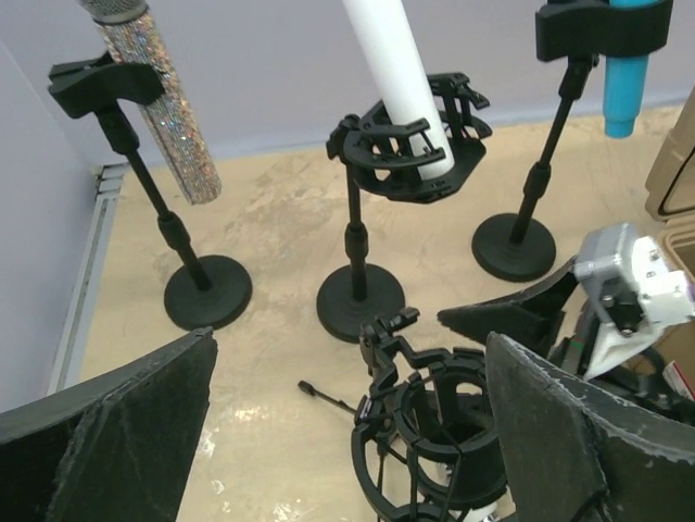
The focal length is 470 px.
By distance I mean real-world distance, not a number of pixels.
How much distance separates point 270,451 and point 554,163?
0.580m

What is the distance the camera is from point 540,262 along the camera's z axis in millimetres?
587

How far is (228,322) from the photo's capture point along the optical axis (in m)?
0.583

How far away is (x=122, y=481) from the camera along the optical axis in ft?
0.308

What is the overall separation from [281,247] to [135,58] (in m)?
0.336

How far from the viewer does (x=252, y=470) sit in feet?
1.582

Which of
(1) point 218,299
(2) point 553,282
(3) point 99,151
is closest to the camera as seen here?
(2) point 553,282

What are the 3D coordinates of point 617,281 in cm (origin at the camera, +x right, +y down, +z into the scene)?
(12.8, 0.9, 21.2)

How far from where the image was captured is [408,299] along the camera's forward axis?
23.10 inches

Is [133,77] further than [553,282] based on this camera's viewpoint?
Yes

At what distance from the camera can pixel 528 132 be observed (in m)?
0.757

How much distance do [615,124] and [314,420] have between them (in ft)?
1.374

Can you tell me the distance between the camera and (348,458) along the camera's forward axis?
481mm

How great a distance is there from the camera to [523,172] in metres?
0.703

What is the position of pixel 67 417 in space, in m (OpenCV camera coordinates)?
(-0.047, 0.026, 0.081)

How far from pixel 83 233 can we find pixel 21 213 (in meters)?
0.115
